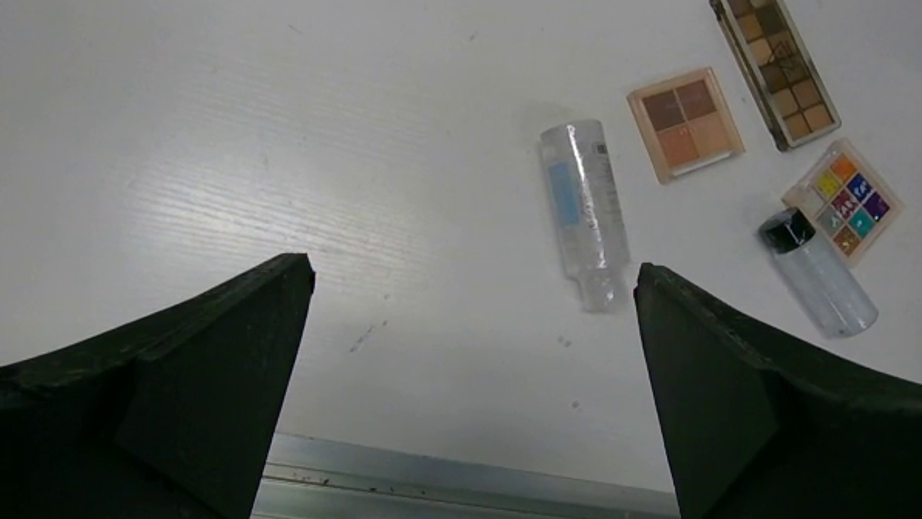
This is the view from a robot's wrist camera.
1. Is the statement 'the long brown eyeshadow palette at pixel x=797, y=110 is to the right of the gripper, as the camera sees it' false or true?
true
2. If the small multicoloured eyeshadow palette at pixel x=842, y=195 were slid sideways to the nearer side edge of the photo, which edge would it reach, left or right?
right
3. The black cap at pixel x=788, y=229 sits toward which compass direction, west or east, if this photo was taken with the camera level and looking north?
east
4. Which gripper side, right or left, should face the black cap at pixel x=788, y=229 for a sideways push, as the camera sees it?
right
